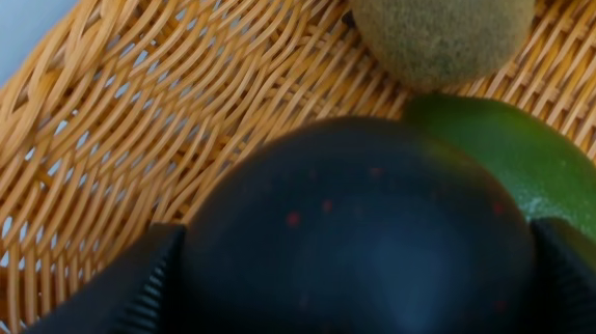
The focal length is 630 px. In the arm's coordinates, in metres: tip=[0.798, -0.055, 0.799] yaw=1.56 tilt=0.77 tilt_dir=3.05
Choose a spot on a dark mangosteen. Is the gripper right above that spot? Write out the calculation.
Dark mangosteen: pixel (358, 225)
Where the gripper would land: (355, 242)
Gap right in the picture ~ -0.004 m
Gap up in the picture ~ -0.004 m
Picture right, in the arm's axes = (cos(yaw), sin(yaw)) = (cos(1.56), sin(1.56)) = (0.011, 1.000)
Picture up, in the arm's axes = (-sin(yaw), cos(yaw)) = (-1.000, 0.011)
Move = gap right * picture right + gap up * picture up = -0.004 * (0.011, 1.000) + (-0.004) * (-1.000, 0.011) = (0.004, -0.004) m
Target = tip + move = (0.798, -0.055) + (0.004, -0.004) = (0.802, -0.059) m
Length of the move = sqrt(0.004**2 + (-0.004)**2) = 0.006 m
Lined up (within 0.02 m)? 0.006 < 0.02, so yes
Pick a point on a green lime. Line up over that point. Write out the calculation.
Green lime: pixel (540, 168)
Where the gripper would land: (355, 242)
Gap right in the picture ~ 0.043 m
Gap up in the picture ~ 0.016 m
Picture right, in the arm's axes = (cos(yaw), sin(yaw)) = (cos(1.56), sin(1.56)) = (0.011, 1.000)
Picture up, in the arm's axes = (-sin(yaw), cos(yaw)) = (-1.000, 0.011)
Move = gap right * picture right + gap up * picture up = 0.043 * (0.011, 1.000) + 0.016 * (-1.000, 0.011) = (-0.016, 0.043) m
Target = tip + move = (0.798, -0.055) + (-0.016, 0.043) = (0.782, -0.012) m
Length of the move = sqrt((-0.016)**2 + 0.043**2) = 0.046 m
Lined up before the move (within 0.02 m)? 0.046 >= 0.02, so no
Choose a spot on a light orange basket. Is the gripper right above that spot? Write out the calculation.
Light orange basket: pixel (157, 96)
Where the gripper would land: (355, 242)
Gap right in the picture ~ -0.052 m
Gap up in the picture ~ 0.047 m
Picture right, in the arm's axes = (cos(yaw), sin(yaw)) = (cos(1.56), sin(1.56)) = (0.011, 1.000)
Picture up, in the arm's axes = (-sin(yaw), cos(yaw)) = (-1.000, 0.011)
Move = gap right * picture right + gap up * picture up = -0.052 * (0.011, 1.000) + 0.047 * (-1.000, 0.011) = (-0.048, -0.051) m
Target = tip + move = (0.798, -0.055) + (-0.048, -0.051) = (0.750, -0.106) m
Length of the move = sqrt((-0.048)**2 + (-0.051)**2) = 0.070 m
Lined up (within 0.02 m)? 0.070 >= 0.02, so no
